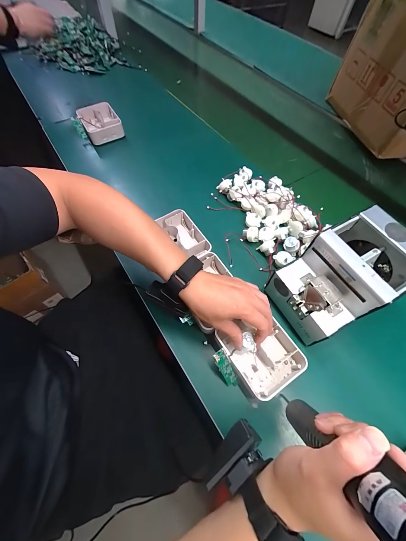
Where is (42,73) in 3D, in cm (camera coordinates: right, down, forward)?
(-64.4, -79.0, 90.5)

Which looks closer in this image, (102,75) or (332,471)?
(332,471)

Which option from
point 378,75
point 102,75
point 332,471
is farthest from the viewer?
point 102,75

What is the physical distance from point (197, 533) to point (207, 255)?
0.361 metres

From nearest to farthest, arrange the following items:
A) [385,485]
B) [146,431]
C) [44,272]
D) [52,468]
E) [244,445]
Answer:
[385,485], [244,445], [52,468], [146,431], [44,272]

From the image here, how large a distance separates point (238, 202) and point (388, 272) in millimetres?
319

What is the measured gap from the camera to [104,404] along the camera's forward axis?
433mm

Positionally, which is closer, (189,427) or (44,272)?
(189,427)

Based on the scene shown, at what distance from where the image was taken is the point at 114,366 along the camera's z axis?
0.467 m

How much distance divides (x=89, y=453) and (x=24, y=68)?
4.394 feet

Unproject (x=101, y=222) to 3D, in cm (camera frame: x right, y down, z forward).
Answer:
(-14.2, -6.8, 31.7)

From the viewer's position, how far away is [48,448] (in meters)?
0.312

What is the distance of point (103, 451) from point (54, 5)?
1.898 m

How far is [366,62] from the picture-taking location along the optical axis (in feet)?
2.074

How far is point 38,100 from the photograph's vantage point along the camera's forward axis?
1017 mm

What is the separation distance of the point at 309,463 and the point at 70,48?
135.7 cm

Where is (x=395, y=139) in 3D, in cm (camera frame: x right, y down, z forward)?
(49.1, -33.5, 57.4)

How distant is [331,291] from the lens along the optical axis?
33.5cm

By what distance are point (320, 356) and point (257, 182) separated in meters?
0.402

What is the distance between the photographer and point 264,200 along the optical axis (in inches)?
20.42

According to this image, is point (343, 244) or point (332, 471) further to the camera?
point (343, 244)

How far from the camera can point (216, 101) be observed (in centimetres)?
87.2

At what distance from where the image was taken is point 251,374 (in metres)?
0.371
